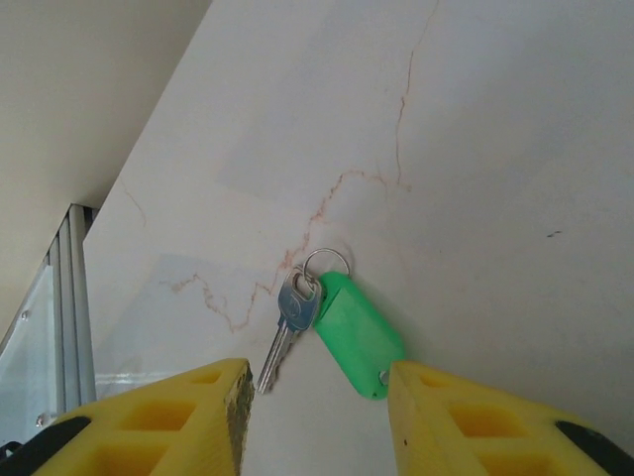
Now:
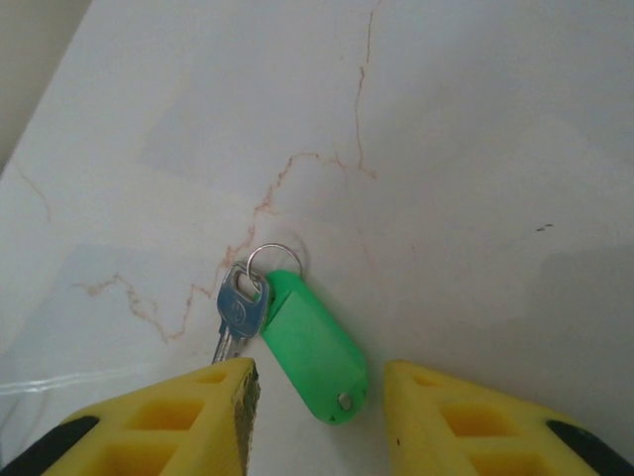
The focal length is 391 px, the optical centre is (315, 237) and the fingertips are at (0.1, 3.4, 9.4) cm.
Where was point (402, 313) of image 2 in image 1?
[431, 307]
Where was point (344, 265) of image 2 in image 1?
[383, 266]
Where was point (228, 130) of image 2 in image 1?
[290, 153]
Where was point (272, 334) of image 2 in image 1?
[324, 326]
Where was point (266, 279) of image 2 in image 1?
[319, 280]
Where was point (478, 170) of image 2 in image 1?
[498, 183]
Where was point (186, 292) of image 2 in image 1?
[251, 289]
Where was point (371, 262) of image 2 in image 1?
[406, 263]
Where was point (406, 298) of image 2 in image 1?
[434, 295]
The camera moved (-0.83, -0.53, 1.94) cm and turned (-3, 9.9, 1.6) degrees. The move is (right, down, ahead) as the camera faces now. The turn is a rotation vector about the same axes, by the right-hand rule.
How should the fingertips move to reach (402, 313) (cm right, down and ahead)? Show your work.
Same point in image 1: (431, 307)
Lens distortion: small
Without the rotation = (431, 307) rotated by (3, -9.9, -1.6) degrees = (361, 282)
Parallax in x = 361 - 402 = -41 px
Pixels from centre = 361 - 315 = 46 px
Depth = (focal length * move right - pixels from centre * move ahead) / parallax = (391 * (-0.83) - 46 * 1.94) / (-41) = (-324.53 - 89.24) / (-41) = -413.77 / (-41) = 10.1 cm
Right of the camera = (x - centre x) * depth / focal length = (402 - 315) * 10.1 / 391 = 2.2 cm
Down from the camera = (y - centre y) * depth / focal length = (313 - 237) * 10.1 / 391 = 2.0 cm
From the fingertips = (right, down, depth) - fingertips = (2.2, 2.0, 10.1) - (0.1, 3.4, 9.4) = (2.1, -1.4, 0.7) cm
Between the fingers? maybe
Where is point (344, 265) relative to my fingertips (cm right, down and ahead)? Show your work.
Same point in image 1: (383, 266)
Lens distortion: small
Without the rotation = (383, 266) rotated by (3, -9.9, -1.6) degrees = (315, 244)
Parallax in x = 315 - 344 = -29 px
Pixels from centre = 315 - 315 = 0 px
Depth = (focal length * move right - pixels from centre * move ahead) / parallax = (391 * (-0.83) - 0 * 1.94) / (-29) = (-324.53 - 0) / (-29) = -324.53 / (-29) = 11.2 cm
Right of the camera = (x - centre x) * depth / focal length = (344 - 315) * 11.2 / 391 = 0.8 cm
Down from the camera = (y - centre y) * depth / focal length = (265 - 237) * 11.2 / 391 = 0.8 cm
From the fingertips = (right, down, depth) - fingertips = (0.8, 0.8, 11.2) - (0.1, 3.4, 9.4) = (0.7, -2.6, 1.8) cm
Between the fingers? no
